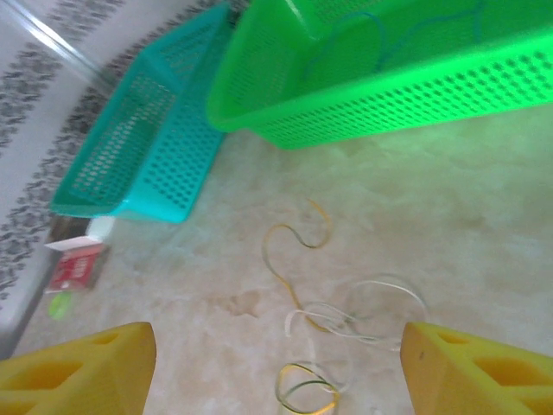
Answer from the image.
(1) I'm aiming for the teal basket @ (166,146): left or right from here? Reply in plain English.
Solution: For alignment with the teal basket @ (166,146), the direction of travel is left.
(2) How distant is the green basket @ (315,71) from the gripper fingertips? Reply in plain English.
Solution: The straight-line distance between the gripper tips and the green basket @ (315,71) is 42.4cm.
(3) Please estimate how far the teal basket @ (166,146) lies ahead of the gripper tips along its pointing axis. Reply in plain English.
Solution: Along the tool axis, the teal basket @ (166,146) sits beyond the tool tip by 34.3cm.
